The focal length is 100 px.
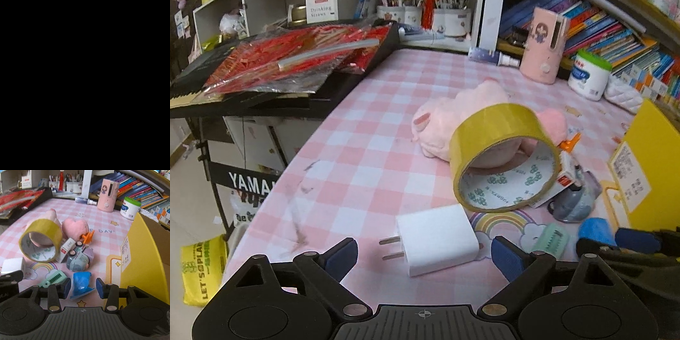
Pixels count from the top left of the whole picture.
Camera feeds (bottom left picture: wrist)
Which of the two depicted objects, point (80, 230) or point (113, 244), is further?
point (113, 244)

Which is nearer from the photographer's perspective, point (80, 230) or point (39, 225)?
point (39, 225)

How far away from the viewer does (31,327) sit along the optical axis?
0.035m

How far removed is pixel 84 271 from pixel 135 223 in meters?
0.159

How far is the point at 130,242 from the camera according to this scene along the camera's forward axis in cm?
20.4

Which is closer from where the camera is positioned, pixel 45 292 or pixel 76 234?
pixel 45 292

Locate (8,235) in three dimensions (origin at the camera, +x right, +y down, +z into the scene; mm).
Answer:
(-257, -67, 252)

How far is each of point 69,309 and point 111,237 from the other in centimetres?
28.2

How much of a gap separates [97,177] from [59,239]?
1.737 feet

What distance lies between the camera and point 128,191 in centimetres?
47.1

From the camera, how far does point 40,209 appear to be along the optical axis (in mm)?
393

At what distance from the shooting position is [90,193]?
508mm

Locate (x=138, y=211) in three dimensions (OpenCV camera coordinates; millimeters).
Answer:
(269, -220, 405)

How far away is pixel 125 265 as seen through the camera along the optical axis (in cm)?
20.1

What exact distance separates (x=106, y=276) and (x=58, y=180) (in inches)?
30.44

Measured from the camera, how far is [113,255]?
25.3 cm

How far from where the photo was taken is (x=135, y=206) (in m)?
0.380

